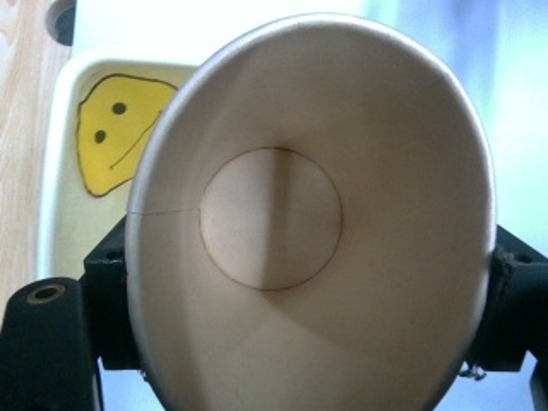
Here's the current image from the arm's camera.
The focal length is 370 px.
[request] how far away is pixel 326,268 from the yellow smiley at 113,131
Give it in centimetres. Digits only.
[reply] 16.9
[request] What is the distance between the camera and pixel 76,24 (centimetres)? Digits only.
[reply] 33.5
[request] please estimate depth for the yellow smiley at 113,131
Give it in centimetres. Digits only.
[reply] 22.4
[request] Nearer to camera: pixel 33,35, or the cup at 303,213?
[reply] cup at 303,213
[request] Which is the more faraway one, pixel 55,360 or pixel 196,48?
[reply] pixel 196,48
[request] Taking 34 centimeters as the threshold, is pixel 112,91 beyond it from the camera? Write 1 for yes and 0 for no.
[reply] 0
